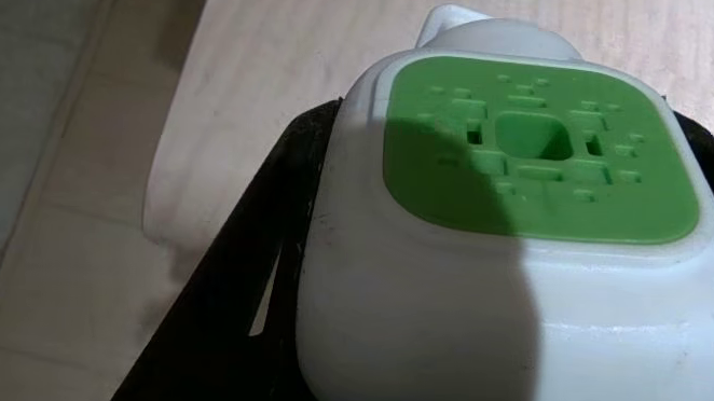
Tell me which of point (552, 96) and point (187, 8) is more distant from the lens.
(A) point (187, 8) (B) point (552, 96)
(A) point (187, 8)
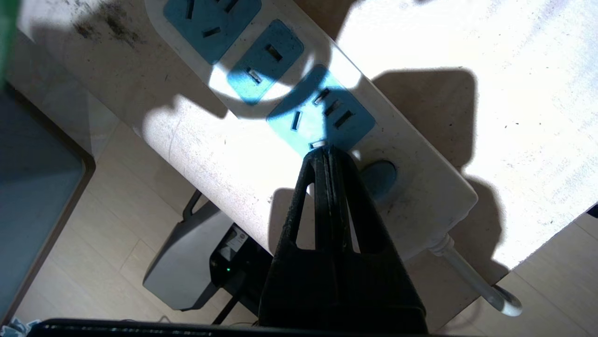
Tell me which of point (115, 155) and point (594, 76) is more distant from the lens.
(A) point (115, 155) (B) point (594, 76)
(A) point (115, 155)
